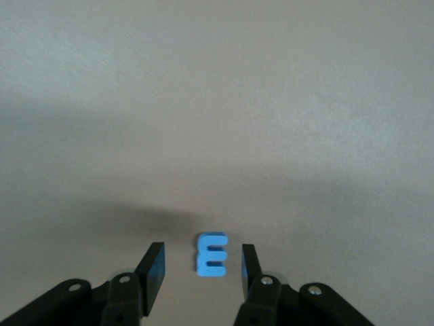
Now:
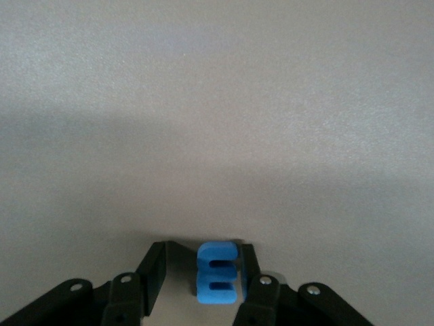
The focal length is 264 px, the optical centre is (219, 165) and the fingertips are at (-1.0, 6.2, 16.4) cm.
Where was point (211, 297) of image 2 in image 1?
[208, 271]
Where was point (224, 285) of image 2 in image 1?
[217, 263]
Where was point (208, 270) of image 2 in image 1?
[206, 253]
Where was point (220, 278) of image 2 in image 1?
[214, 258]
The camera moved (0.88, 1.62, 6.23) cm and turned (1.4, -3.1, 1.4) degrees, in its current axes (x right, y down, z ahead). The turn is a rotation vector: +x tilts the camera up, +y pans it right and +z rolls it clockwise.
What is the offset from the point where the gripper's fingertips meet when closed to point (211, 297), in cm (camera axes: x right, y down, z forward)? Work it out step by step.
Match in image 1: (208, 271)
Lens distortion: small
Corrected for the turn = (208, 271) rotated by (-1.4, 3.1, -1.4) degrees = (225, 279)
Parallax in y = 279 - 297 = -18 px
Pixels from centre = 279 - 165 = 114 px
Depth = (focal length × move down - pixels from centre × move ahead) / parallax = (264 × 1.62 - 114 × 6.23) / (-18) = (427.68 - 710.22) / (-18) = -282.54 / (-18) = 15.7 cm
Right of the camera = (x - centre x) × depth / focal length = (211 - 219) × 15.7 / 264 = -0.5 cm
Down from the camera = (y - centre y) × depth / focal length = (297 - 165) × 15.7 / 264 = 7.9 cm
From the fingertips = (right, down, depth) - fingertips = (-0.5, 7.9, 15.7) - (-1.0, 6.2, 16.4) = (0.5, 1.7, -0.7) cm
If I closed now, would that point be between the fingertips? maybe
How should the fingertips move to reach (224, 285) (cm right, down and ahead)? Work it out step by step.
Match in image 1: (217, 263)
Lens distortion: small
Corrected for the turn = (217, 263) rotated by (-1.4, 3.1, -1.4) degrees = (234, 270)
Parallax in y = 270 - 285 = -15 px
Pixels from centre = 270 - 165 = 105 px
Depth = (focal length × move down - pixels from centre × move ahead) / parallax = (264 × 1.62 - 105 × 6.23) / (-15) = (427.68 - 654.15) / (-15) = -226.47 / (-15) = 15.1 cm
Right of the camera = (x - centre x) × depth / focal length = (224 - 219) × 15.1 / 264 = 0.3 cm
Down from the camera = (y - centre y) × depth / focal length = (285 - 165) × 15.1 / 264 = 6.9 cm
From the fingertips = (right, down, depth) - fingertips = (0.3, 6.9, 15.1) - (-1.0, 6.2, 16.4) = (1.3, 0.7, -1.3) cm
If I closed now, would that point be between the fingertips? yes
